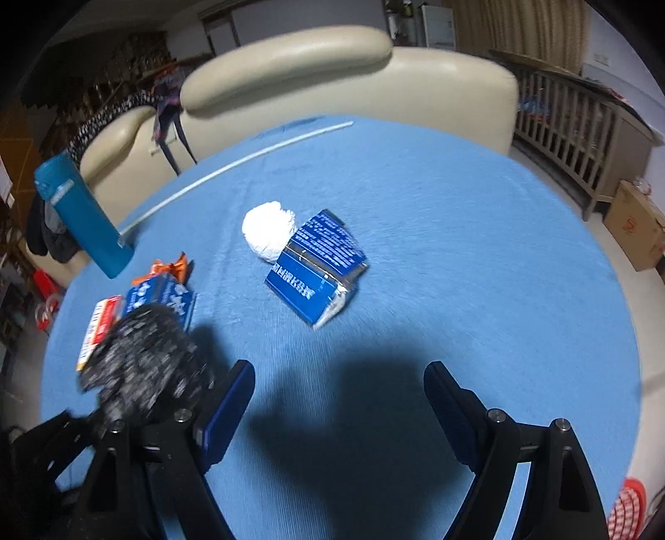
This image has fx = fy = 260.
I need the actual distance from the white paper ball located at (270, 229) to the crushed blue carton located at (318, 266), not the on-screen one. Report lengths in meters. They're about 0.056 m apart.
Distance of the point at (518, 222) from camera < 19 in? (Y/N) Y
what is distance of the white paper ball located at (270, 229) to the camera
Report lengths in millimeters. Its depth is about 204 mm.
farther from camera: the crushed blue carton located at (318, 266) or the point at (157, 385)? The crushed blue carton located at (318, 266) is the more distant one.
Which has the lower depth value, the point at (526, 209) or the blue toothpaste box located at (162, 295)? The blue toothpaste box located at (162, 295), by the look of it.
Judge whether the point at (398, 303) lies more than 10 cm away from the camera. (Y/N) Y
